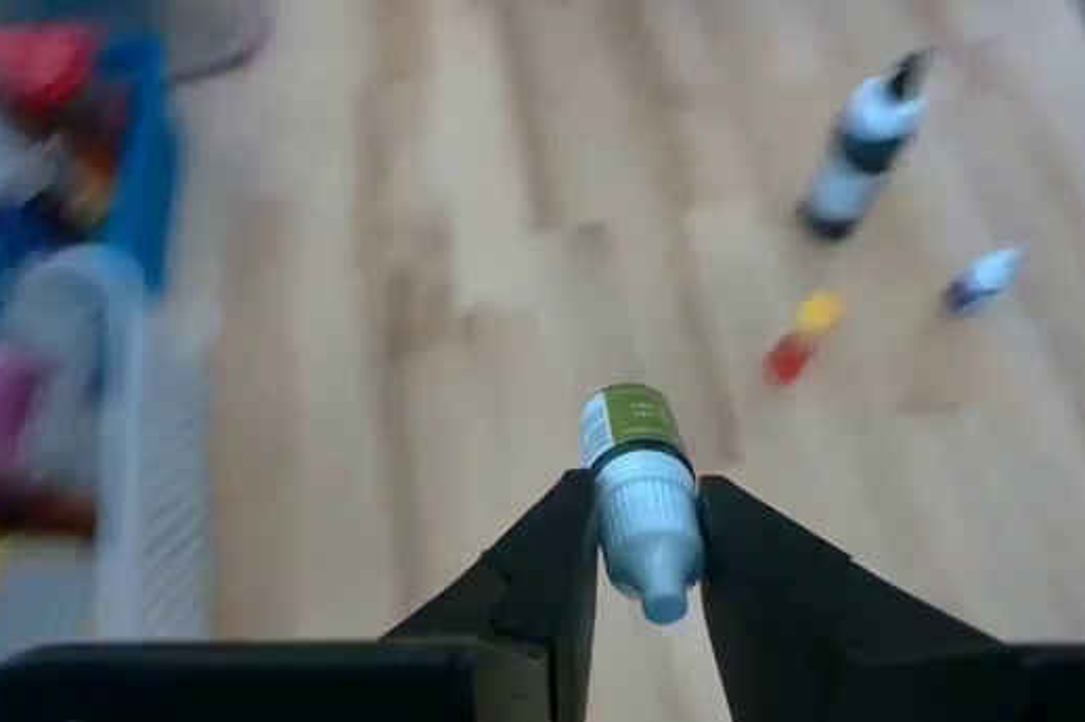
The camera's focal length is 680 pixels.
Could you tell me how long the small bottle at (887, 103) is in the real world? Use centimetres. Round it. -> ~11 centimetres.
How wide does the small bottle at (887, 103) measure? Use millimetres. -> ~33 millimetres.
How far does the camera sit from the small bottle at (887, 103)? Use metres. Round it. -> ~0.31 metres.
